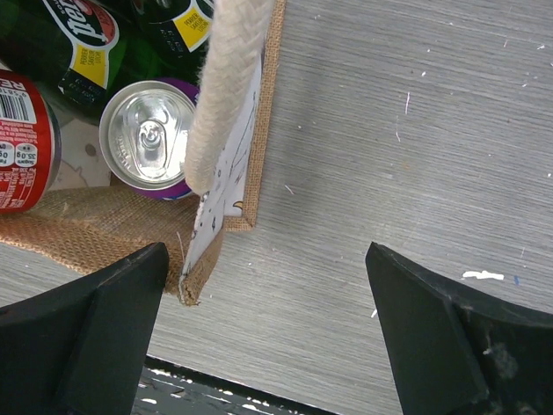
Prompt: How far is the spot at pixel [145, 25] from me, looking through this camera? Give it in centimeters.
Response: 17.0 cm.

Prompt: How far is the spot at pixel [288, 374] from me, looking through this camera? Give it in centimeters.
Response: 29.6 cm.

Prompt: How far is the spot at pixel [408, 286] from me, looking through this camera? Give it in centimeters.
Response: 10.6 cm.

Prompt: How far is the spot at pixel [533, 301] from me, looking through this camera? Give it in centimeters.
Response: 27.7 cm.

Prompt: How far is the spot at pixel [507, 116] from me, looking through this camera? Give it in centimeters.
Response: 26.7 cm.

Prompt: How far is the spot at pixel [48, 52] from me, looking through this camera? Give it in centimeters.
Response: 15.1 cm.

